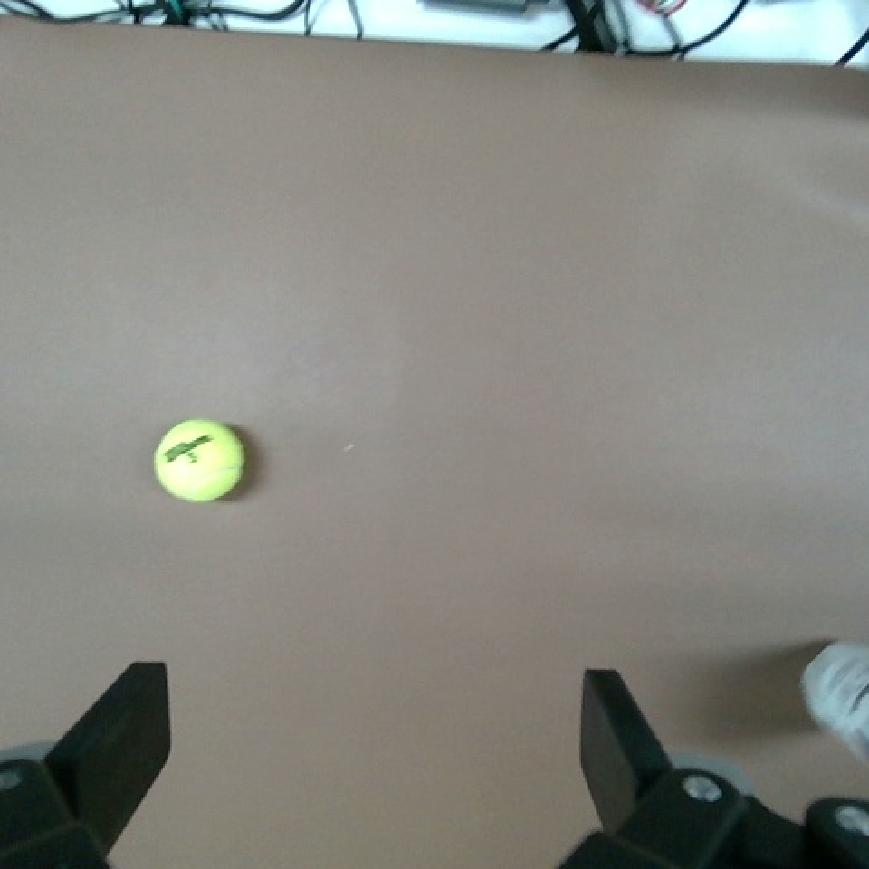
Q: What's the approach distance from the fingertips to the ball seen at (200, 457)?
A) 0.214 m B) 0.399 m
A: B) 0.399 m
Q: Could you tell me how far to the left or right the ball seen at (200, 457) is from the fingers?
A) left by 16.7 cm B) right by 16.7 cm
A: A) left by 16.7 cm
